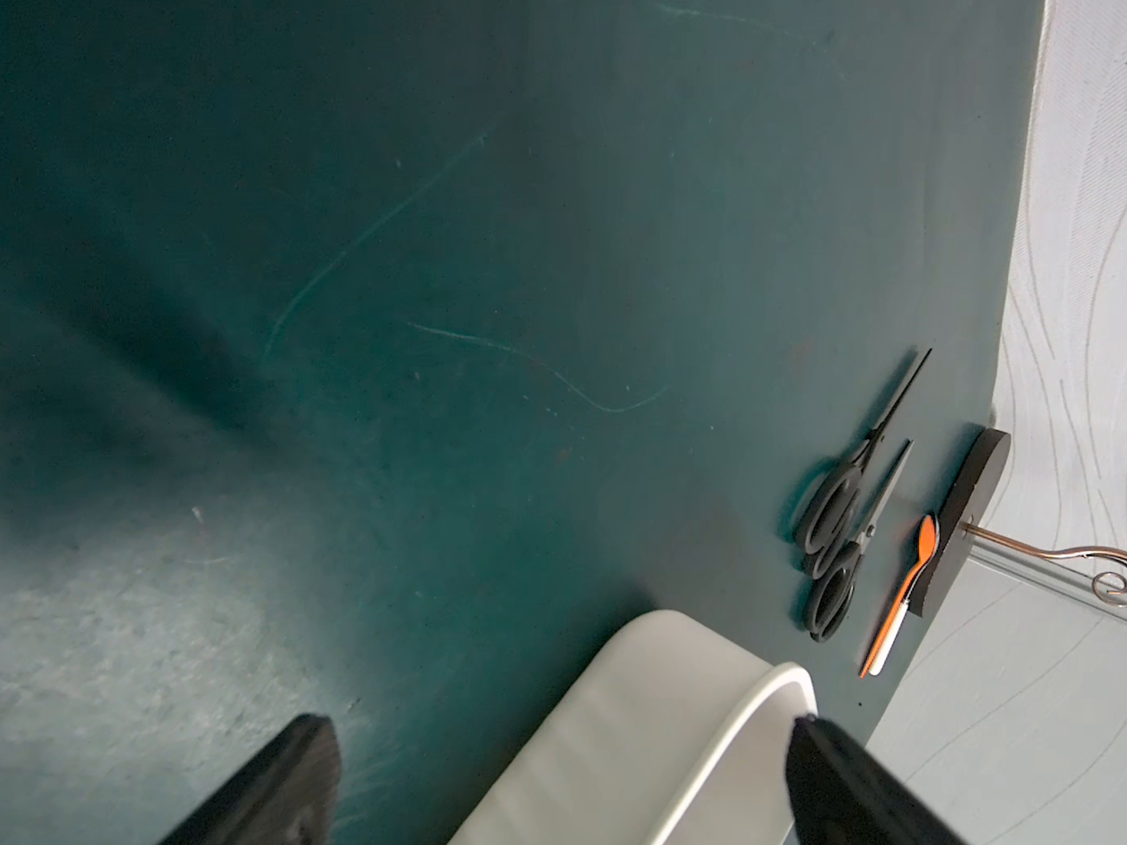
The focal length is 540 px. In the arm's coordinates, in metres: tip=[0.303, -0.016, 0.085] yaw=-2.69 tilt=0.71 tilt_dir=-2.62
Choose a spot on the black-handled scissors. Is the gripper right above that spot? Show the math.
Black-handled scissors: pixel (824, 519)
Where the gripper would land: (388, 555)
Error right in the picture ≈ 0.273 m
Error up in the picture ≈ -0.095 m (measured in the arm's xy plane; from this camera angle, the point appears above the landing spot)
Picture right, in the arm's axes = (cos(yaw), sin(yaw)) = (cos(-2.69), sin(-2.69)) = (-0.900, -0.436)
Picture up, in the arm's axes = (-sin(yaw), cos(yaw)) = (0.436, -0.900)
Move = error right × picture right + error up × picture up = 0.273 × (-0.900, -0.436) + (-0.095) × (0.436, -0.900) = (-0.287, -0.034) m
New position = tip + move = (0.303, -0.016) + (-0.287, -0.034) = (0.016, -0.050) m
Length of the move = √((-0.287)² + (-0.034)²) = 0.289 m
Lined up (within 0.02 m)? 0.289 ≥ 0.02, so no
